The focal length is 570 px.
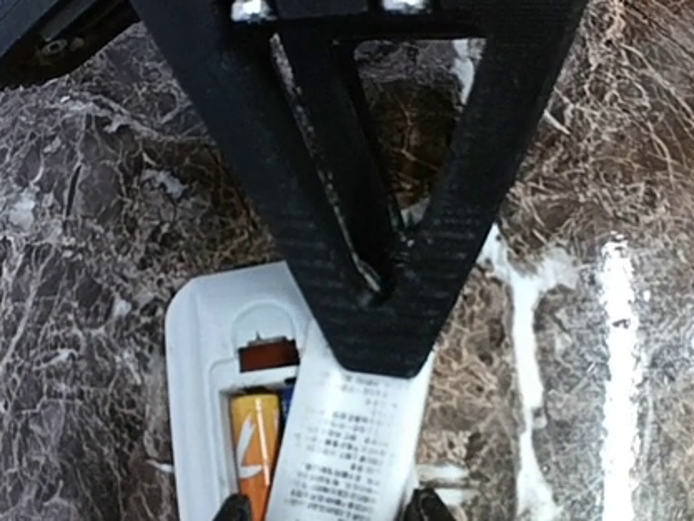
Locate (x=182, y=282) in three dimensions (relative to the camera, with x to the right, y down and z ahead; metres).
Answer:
(-0.042, 0.006, 0.142)

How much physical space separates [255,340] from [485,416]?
0.053m

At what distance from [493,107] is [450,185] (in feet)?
0.043

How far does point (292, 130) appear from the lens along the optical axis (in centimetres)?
8.4

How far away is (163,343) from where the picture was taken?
5.35 inches

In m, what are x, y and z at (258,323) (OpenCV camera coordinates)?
(-0.018, 0.013, 0.113)

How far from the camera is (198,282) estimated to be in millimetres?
121

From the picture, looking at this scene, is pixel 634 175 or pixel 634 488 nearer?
pixel 634 488

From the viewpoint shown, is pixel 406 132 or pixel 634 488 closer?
pixel 634 488

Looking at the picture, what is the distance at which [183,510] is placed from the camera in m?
0.106

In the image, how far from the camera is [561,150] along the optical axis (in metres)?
0.142

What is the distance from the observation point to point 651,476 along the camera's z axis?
4.33 inches

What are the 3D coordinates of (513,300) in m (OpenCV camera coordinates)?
(0.039, 0.010, 0.130)

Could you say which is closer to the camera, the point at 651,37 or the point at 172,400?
the point at 172,400

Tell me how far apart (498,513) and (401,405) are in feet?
0.133

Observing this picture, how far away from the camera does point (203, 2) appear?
7.0cm

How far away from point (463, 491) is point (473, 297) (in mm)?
44

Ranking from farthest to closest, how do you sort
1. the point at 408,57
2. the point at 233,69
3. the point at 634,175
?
the point at 408,57 → the point at 634,175 → the point at 233,69

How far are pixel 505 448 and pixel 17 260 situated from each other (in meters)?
0.142

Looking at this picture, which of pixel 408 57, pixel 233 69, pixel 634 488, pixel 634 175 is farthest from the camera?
pixel 408 57

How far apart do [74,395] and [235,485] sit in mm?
57

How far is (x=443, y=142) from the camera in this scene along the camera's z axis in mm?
148

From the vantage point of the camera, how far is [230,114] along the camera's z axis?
0.080 meters
